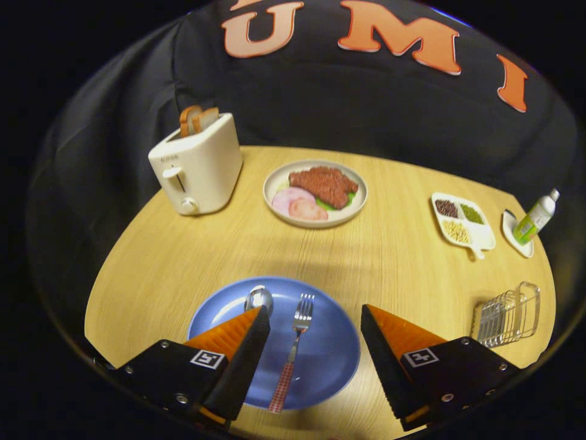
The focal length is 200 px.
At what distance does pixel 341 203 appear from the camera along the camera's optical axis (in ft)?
1.216

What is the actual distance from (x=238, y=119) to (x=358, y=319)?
74.5 centimetres

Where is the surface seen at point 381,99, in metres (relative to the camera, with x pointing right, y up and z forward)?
(0.224, 0.380, 0.410)

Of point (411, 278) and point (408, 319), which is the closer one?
point (408, 319)

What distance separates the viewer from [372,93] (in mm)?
403

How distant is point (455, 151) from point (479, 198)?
0.182 m

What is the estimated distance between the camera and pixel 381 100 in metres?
0.412

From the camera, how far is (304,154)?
0.582 m

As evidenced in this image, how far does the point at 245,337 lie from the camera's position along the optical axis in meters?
0.096

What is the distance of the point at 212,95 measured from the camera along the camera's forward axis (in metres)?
0.544

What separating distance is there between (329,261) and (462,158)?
56.7 centimetres

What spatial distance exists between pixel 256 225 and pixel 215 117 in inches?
10.79

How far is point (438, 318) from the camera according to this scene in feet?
0.645

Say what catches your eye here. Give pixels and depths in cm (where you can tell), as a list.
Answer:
- wire cutlery holder [508, 314]
- black cloth wall [347, 103]: 45.8 cm
- cream toaster [198, 165]: 29.4 cm
- spoon [259, 298]: 23.9 cm
- fork [293, 351]: 19.3 cm
- blue plate [323, 354]: 18.3 cm

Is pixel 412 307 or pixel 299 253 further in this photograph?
pixel 299 253

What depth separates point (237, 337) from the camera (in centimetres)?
9.6

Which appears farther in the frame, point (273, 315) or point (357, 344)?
point (273, 315)

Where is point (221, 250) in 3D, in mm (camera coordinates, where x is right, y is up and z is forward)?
(-125, -58, 330)
